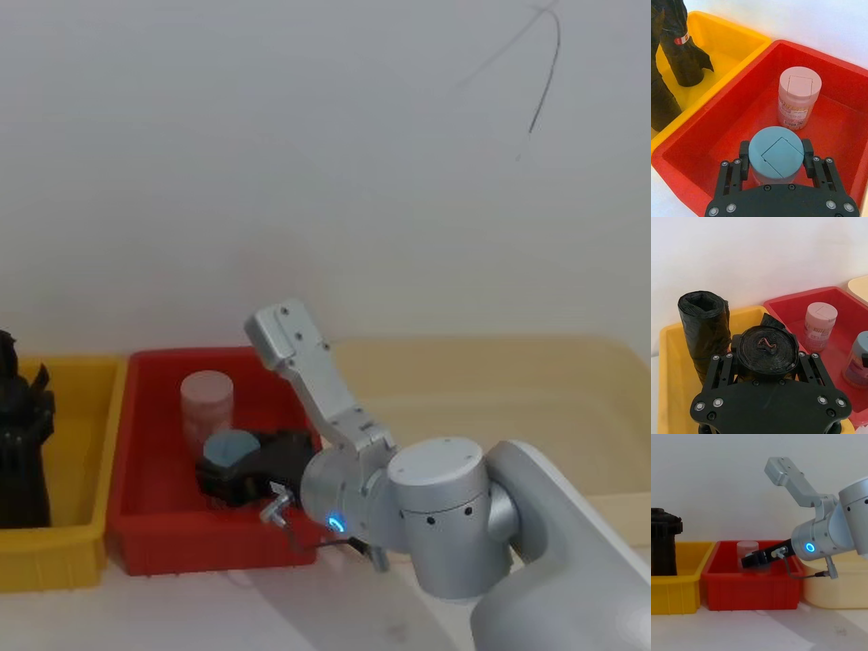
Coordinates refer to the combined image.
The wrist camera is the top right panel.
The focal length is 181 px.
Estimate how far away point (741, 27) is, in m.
0.31
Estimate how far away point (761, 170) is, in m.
0.14
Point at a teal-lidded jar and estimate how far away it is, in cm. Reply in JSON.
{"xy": [776, 154], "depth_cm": 14.2}
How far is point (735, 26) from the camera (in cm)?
31.0
